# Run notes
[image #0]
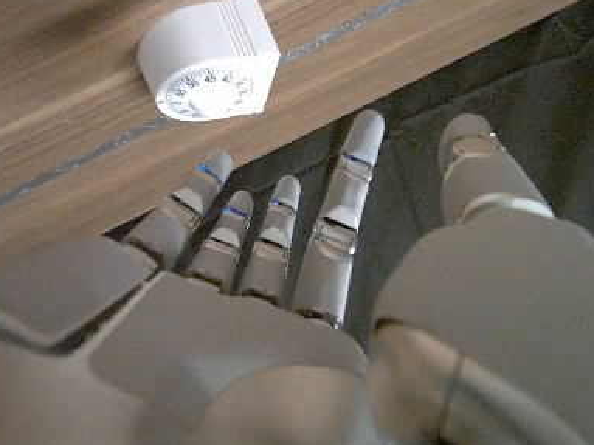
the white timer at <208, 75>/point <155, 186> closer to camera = white timer at <208, 75>
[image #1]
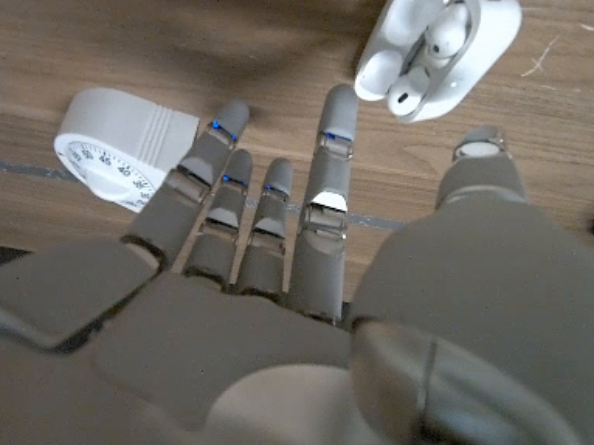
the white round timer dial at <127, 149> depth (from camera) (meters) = 0.203
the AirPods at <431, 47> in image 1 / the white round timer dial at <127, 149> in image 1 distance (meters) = 0.170
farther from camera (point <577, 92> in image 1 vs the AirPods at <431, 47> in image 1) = point <577, 92> in image 1
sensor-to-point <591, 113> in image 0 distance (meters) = 0.645
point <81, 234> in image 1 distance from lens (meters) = 0.444
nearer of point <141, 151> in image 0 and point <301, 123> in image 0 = point <141, 151> in image 0
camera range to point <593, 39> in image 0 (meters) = 0.648
